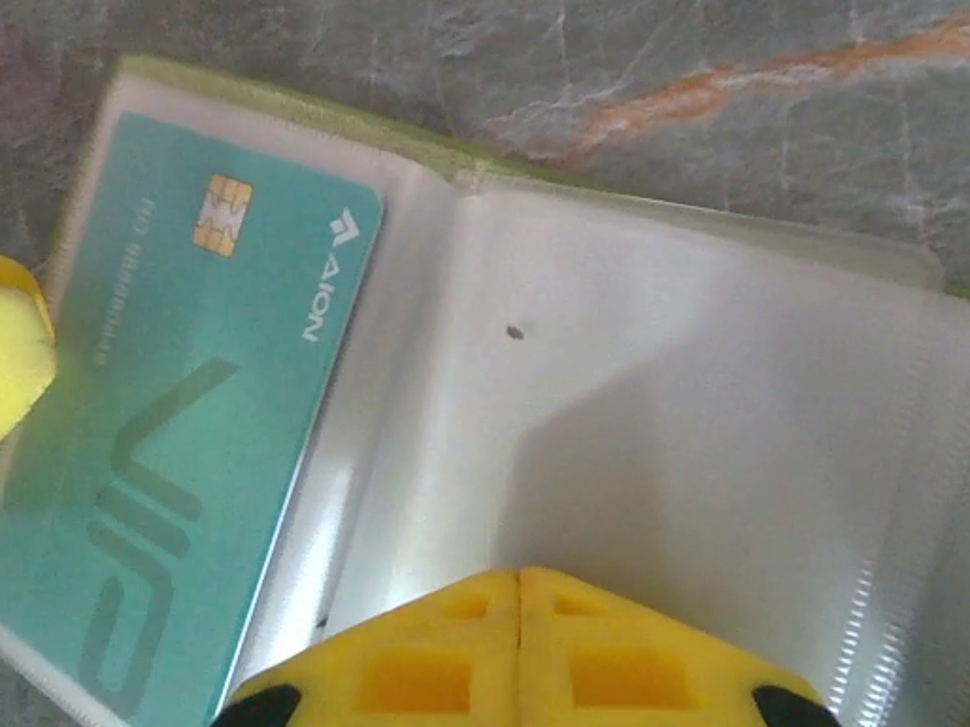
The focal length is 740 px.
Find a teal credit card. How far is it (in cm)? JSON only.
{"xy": [217, 272], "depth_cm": 10.9}
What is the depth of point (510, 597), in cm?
8.1
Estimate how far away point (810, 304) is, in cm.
8.2
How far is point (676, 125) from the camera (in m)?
0.098
